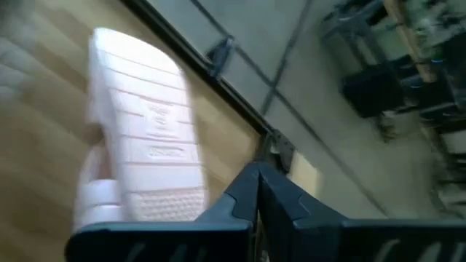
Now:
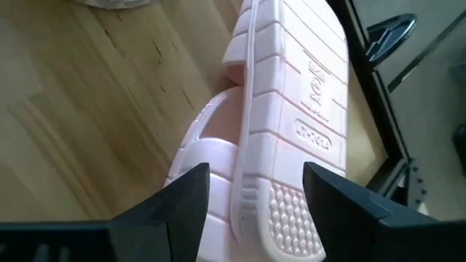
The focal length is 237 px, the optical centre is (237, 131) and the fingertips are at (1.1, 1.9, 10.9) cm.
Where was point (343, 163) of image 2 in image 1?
[199, 160]
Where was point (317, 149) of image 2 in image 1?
[171, 159]
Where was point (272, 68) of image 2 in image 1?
[117, 121]
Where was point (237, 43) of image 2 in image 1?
[90, 108]
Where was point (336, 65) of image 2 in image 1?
[174, 95]
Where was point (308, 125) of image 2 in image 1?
[159, 147]
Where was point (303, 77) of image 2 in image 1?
[145, 117]
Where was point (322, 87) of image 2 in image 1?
[166, 117]
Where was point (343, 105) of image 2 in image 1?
[188, 121]
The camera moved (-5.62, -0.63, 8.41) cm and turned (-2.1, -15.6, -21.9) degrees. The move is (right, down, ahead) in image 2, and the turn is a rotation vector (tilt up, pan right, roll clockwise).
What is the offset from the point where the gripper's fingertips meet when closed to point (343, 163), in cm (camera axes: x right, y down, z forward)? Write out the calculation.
Same point in image 1: (199, 160)
Lens distortion: small
Without the rotation = (199, 160) rotated by (2.1, 15.6, 21.9) degrees = (256, 147)
Disparity in x = 256 - 343 = -87 px
Pixels from centre = 256 - 237 = 19 px
Depth = (focal length × move right - pixels from centre × move ahead) / disparity = (237 × (-5.62) - 19 × 8.41) / (-87) = (-1331.94 - 159.79) / (-87) = -1491.73 / (-87) = 17.1 cm
Right of the camera = (x - centre x) × depth / focal length = (343 - 237) × 17.1 / 237 = 7.6 cm
Down from the camera = (y - centre y) × depth / focal length = (163 - 131) × 17.1 / 237 = 2.3 cm
Offset = (right, down, depth) - fingertips = (7.6, 2.3, 17.1) - (1.1, 1.9, 10.9) = (6.5, 0.4, 6.2) cm
Would the fingertips close on that exact spot? no
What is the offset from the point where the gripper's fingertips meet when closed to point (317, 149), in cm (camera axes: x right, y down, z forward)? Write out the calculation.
Same point in image 1: (171, 159)
Lens distortion: small
Without the rotation = (171, 159) rotated by (2.1, 15.6, 21.9) degrees = (232, 136)
Disparity in x = 232 - 317 = -85 px
Pixels from centre = 232 - 237 = -5 px
Depth = (focal length × move right - pixels from centre × move ahead) / disparity = (237 × (-5.62) - (-5) × 8.41) / (-85) = (-1331.94 - (-42.05)) / (-85) = -1289.89 / (-85) = 15.2 cm
Right of the camera = (x - centre x) × depth / focal length = (317 - 237) × 15.2 / 237 = 5.1 cm
Down from the camera = (y - centre y) × depth / focal length = (149 - 131) × 15.2 / 237 = 1.2 cm
Offset = (right, down, depth) - fingertips = (5.1, 1.2, 15.2) - (1.1, 1.9, 10.9) = (4.0, -0.7, 4.3) cm
Would the fingertips close on that exact spot? no
